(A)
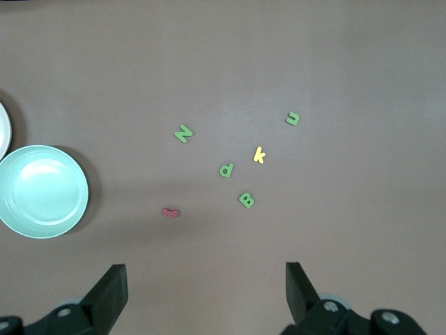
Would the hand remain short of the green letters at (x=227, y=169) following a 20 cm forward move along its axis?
Yes.
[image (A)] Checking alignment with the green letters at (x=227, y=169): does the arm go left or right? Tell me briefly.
Right.
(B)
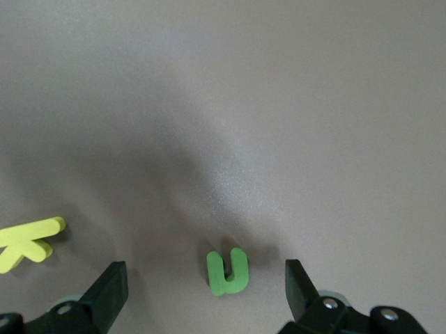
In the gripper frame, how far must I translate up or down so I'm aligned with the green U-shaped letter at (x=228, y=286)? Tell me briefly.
Around 0.7 cm down, I think.
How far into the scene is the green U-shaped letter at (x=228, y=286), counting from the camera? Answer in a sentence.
I'd say 15.4 cm.
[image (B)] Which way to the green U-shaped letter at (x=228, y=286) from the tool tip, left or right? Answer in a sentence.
For the green U-shaped letter at (x=228, y=286), it's right.
